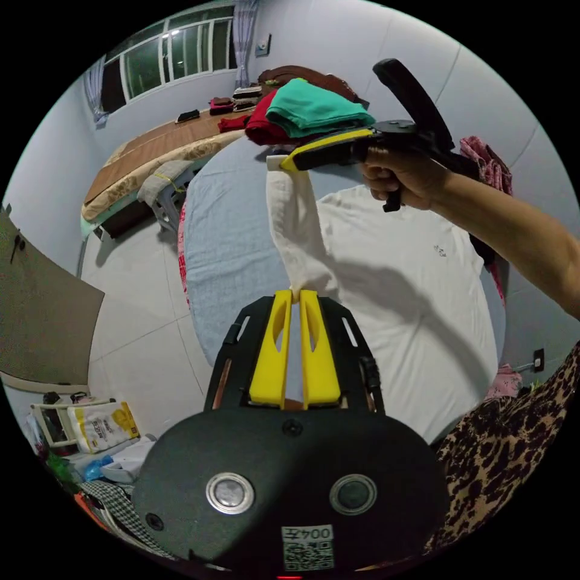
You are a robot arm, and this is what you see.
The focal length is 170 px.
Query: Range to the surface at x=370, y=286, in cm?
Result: 32.7 centimeters
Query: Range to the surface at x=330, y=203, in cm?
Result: 38.9 centimeters
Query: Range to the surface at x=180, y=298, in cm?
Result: 110.7 centimeters
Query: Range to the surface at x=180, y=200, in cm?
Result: 124.9 centimeters
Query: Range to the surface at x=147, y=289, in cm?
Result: 109.5 centimeters
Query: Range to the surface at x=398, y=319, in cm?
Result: 31.2 centimeters
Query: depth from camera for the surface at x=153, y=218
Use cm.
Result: 129.8 centimeters
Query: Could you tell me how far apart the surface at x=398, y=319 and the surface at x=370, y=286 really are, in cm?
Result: 9.4 centimeters
